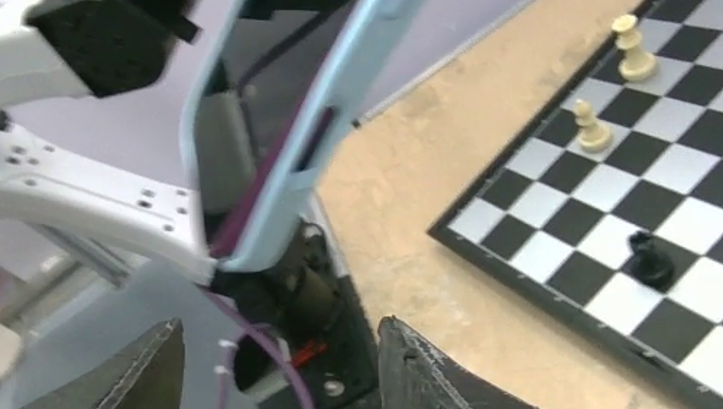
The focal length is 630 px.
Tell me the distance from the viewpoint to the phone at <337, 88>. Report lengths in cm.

Approximately 13.6 cm.

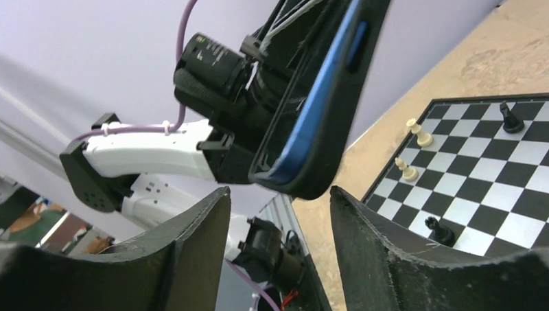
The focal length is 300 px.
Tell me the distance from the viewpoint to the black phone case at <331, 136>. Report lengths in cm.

Approximately 9.5 cm.

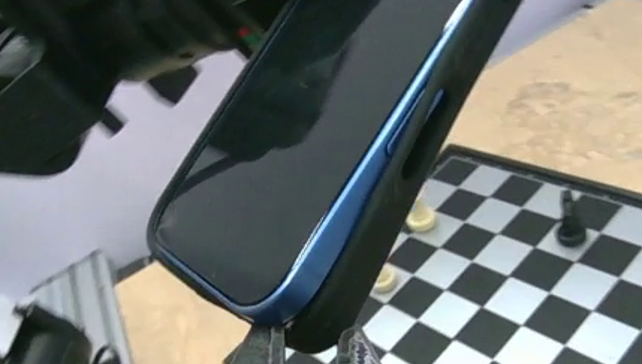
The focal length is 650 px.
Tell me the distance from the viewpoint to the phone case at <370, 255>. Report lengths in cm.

Approximately 13.5 cm.

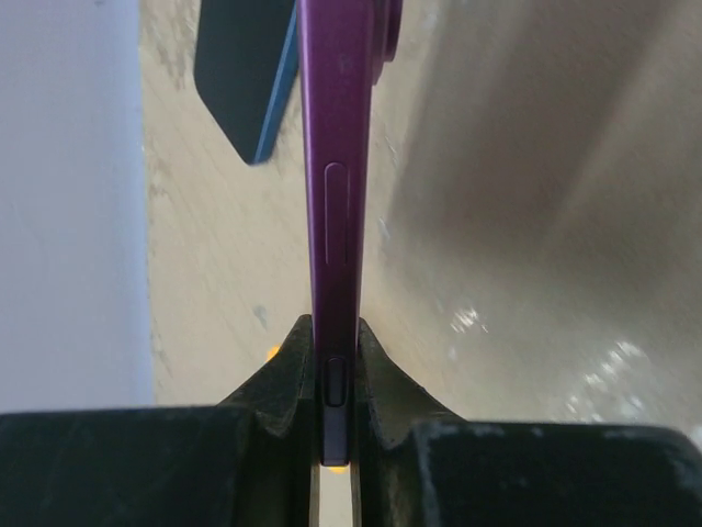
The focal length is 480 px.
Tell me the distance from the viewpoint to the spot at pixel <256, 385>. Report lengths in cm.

Approximately 9.0 cm.

